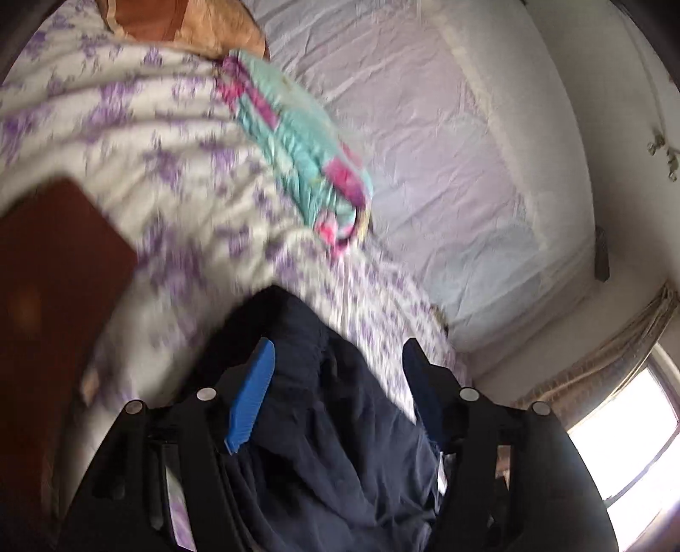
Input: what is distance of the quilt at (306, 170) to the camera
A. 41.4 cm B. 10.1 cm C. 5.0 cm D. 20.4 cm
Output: A. 41.4 cm
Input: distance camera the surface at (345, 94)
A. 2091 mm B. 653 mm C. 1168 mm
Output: B. 653 mm
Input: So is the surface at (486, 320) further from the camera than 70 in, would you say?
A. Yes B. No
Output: B. No
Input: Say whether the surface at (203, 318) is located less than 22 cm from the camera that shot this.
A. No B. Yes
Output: B. Yes
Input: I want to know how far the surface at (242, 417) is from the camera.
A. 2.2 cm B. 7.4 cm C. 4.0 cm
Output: B. 7.4 cm
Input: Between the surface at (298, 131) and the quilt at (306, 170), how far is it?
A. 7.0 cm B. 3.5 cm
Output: A. 7.0 cm
